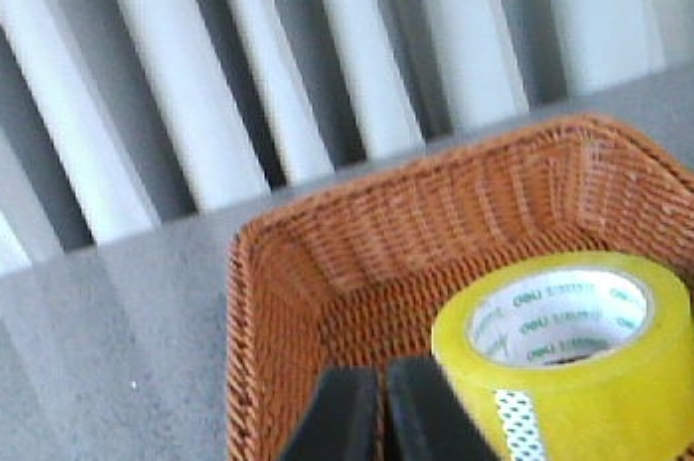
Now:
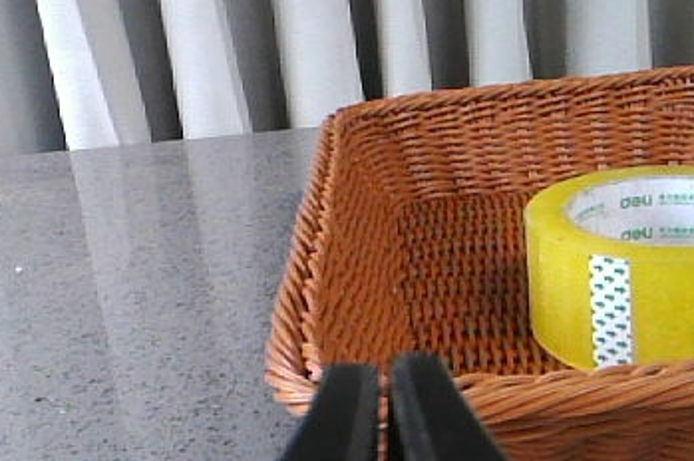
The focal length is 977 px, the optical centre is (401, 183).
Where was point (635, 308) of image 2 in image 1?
[542, 432]
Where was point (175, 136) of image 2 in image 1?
[86, 241]
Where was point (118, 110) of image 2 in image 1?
[23, 230]
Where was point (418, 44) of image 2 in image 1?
[302, 108]
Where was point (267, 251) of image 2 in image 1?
[202, 378]
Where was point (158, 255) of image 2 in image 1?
[98, 402]
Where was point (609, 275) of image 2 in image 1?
[514, 406]
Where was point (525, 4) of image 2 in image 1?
[396, 49]
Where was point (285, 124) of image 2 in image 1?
[190, 205]
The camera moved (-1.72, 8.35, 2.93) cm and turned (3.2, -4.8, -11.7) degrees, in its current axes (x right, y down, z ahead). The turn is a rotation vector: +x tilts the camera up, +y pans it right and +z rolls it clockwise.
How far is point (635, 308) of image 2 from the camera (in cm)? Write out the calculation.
Same point in image 1: (542, 432)
Lens distortion: small
With the camera's turn undone = (542, 432) rotated by (-3.2, 4.8, 11.7) degrees = (568, 527)
Parallax in y = 527 - 308 = 219 px
Pixels from centre = 527 - 183 = 344 px
Depth = (focal length * move down - pixels from centre * move ahead) / parallax = (977 * 8.35 - 344 * 2.93) / 219 = (8157.95 - 1007.92) / 219 = 7150.03 / 219 = 32.6 cm
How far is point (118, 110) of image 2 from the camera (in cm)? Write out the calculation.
Same point in image 1: (23, 230)
Lens distortion: small
With the camera's turn undone = (23, 230) rotated by (-3.2, 4.8, 11.7) degrees = (106, 215)
Parallax in y = 215 - 110 = 105 px
Pixels from centre = 215 - 183 = 32 px
Depth = (focal length * move down - pixels from centre * move ahead) / parallax = (977 * 8.35 - 32 * 2.93) / 105 = (8157.95 - 93.76) / 105 = 8064.19 / 105 = 76.8 cm
